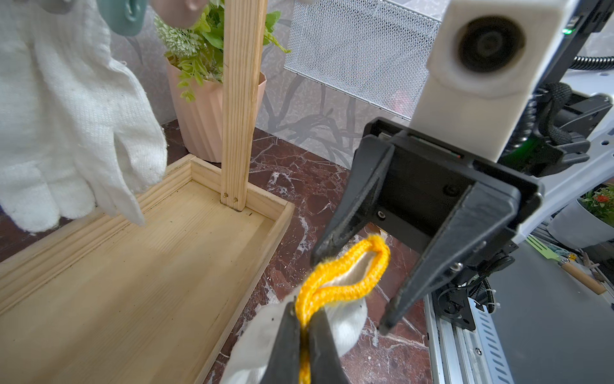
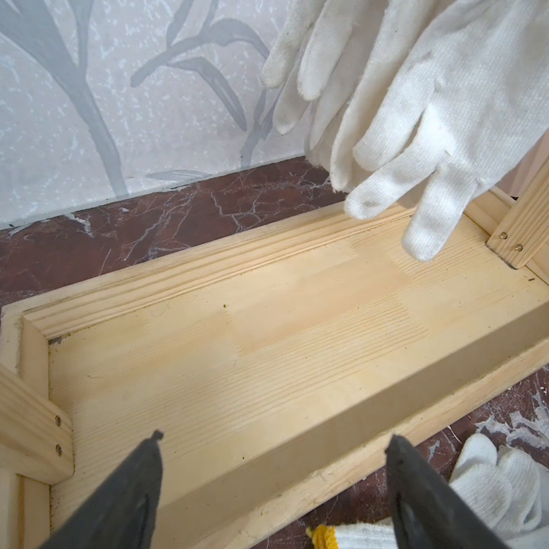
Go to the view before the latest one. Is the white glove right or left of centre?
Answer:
left
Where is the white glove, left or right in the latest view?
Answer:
right
